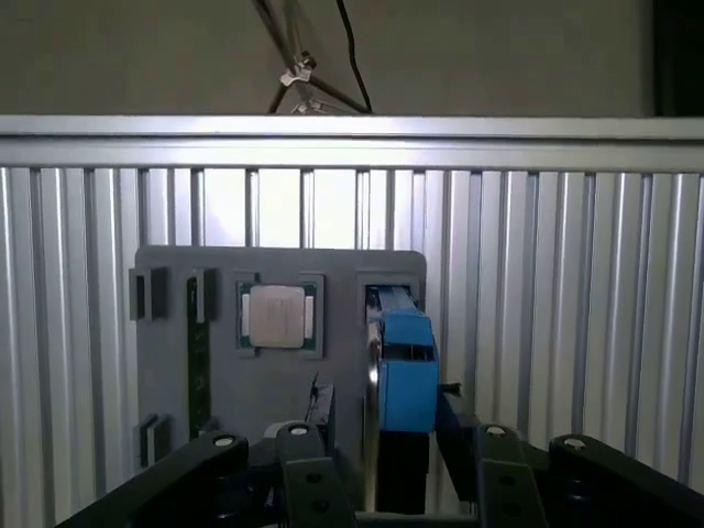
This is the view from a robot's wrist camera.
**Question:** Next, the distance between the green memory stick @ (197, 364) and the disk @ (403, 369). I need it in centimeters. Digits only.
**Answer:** 18.7

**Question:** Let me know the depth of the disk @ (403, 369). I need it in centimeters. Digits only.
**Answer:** 15.3

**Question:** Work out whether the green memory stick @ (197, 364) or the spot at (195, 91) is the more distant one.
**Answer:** spot at (195, 91)

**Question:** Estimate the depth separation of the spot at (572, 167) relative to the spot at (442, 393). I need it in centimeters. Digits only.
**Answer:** 15.4

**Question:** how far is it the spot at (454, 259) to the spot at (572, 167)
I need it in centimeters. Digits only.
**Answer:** 10.5

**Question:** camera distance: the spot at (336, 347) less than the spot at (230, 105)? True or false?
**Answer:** True.

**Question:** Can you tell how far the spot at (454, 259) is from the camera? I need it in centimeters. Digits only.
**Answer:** 30.8

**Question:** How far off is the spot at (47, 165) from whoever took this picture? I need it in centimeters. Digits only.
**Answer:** 30.9

